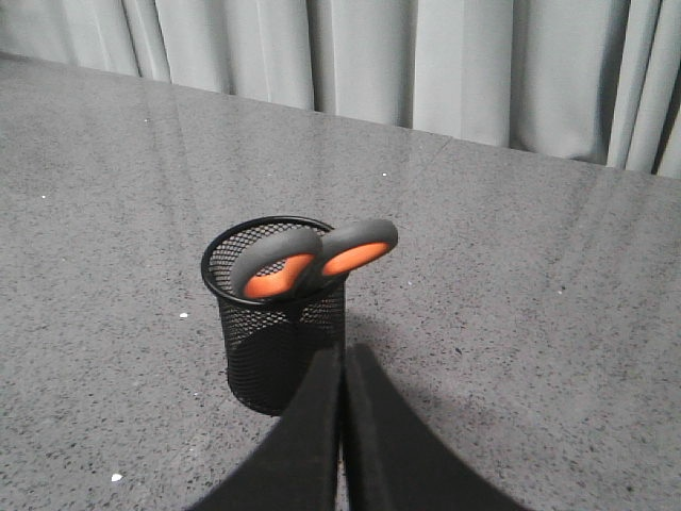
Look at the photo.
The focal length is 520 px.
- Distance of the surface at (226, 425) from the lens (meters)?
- 0.323 m
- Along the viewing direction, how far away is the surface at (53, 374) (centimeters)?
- 35.6 cm
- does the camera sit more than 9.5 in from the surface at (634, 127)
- Yes
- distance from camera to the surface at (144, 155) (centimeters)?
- 64.4 cm
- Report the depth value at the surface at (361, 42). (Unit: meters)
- 0.684 m
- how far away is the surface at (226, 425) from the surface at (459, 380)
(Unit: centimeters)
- 15.5 cm
